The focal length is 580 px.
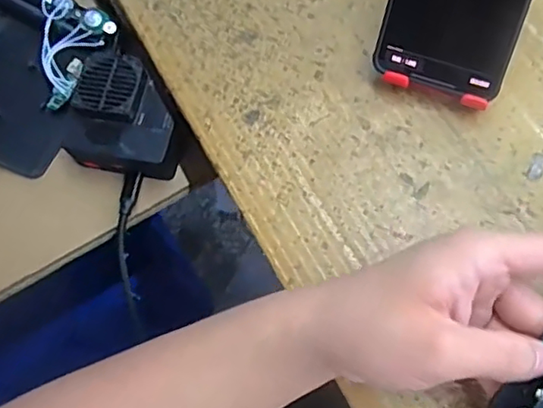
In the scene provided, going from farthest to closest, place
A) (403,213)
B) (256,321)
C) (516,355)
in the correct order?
(403,213), (256,321), (516,355)

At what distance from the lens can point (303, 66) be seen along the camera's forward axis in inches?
14.86

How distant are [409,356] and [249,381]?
9.6cm

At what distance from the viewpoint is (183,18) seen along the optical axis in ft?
1.317

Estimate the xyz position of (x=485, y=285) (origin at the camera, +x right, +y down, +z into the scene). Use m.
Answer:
(0.093, 0.035, 0.245)

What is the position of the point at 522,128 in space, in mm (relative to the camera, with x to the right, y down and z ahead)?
(155, -46, 343)

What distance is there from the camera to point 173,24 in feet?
1.316

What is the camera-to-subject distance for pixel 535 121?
1.129ft

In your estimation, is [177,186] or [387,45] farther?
[177,186]

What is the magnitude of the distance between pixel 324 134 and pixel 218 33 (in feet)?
0.346

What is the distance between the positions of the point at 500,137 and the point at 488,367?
0.536 feet

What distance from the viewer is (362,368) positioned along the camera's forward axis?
246 mm

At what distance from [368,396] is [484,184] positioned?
13.8cm

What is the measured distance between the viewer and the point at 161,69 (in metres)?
0.389

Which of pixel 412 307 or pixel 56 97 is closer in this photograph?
pixel 412 307

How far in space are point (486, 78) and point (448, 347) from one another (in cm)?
17.6

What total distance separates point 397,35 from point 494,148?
0.295 feet

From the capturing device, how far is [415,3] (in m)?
0.328

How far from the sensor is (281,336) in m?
0.268

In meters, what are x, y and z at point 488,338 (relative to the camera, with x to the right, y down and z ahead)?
(0.089, 0.055, 0.231)

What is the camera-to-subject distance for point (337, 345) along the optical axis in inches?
9.94

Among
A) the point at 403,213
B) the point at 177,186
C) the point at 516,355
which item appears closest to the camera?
the point at 516,355

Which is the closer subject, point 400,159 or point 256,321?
point 256,321
